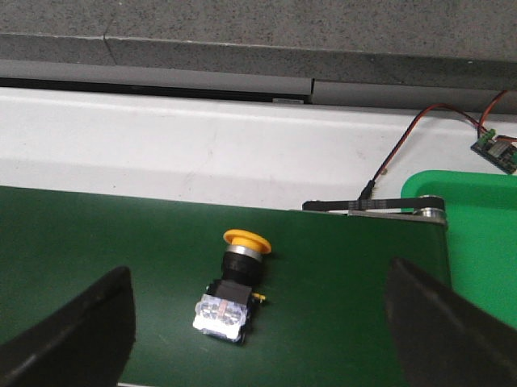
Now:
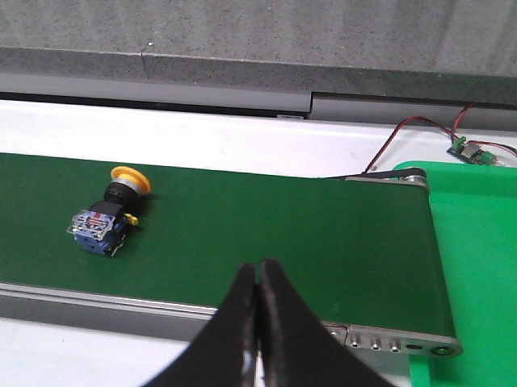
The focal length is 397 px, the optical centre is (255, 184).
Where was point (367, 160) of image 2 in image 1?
[378, 162]
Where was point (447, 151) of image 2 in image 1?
[472, 148]
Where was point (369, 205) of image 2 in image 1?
[376, 254]
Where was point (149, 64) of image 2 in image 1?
[116, 49]
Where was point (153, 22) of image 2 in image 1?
out of view
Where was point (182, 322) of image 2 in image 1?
out of view
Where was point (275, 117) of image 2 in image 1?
[271, 101]
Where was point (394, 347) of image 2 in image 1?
out of view
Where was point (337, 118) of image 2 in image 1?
[343, 102]
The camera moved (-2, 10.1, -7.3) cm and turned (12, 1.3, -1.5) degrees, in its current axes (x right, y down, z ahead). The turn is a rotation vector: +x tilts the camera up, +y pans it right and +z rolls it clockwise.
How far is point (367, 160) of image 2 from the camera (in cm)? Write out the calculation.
Same point in image 1: (378, 162)
Lens distortion: small
Corrected for the turn = (378, 162) rotated by (-12, -1.3, 1.5) degrees = (369, 249)
Shift in y = 249 − 160 = 89 px
Pixels from centre = 249 − 184 = 65 px
Depth = (focal length × move down − pixels from centre × move ahead) / shift = (397 × 10.1 − 65 × (-7.3)) / 89 = (4009.7 − (-474.5)) / 89 = 4484.2 / 89 = 50.4 cm
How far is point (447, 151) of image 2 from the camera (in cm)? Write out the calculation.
Same point in image 1: (472, 148)
Lens distortion: small
Corrected for the turn = (472, 148) rotated by (-12, -1.3, 1.5) degrees = (461, 237)
Shift in y = 237 − 151 = 86 px
Pixels from centre = 237 − 184 = 53 px
Depth = (focal length × move down − pixels from centre × move ahead) / shift = (397 × 10.1 − 53 × (-7.3)) / 86 = (4009.7 − (-386.9)) / 86 = 4396.6 / 86 = 51.1 cm
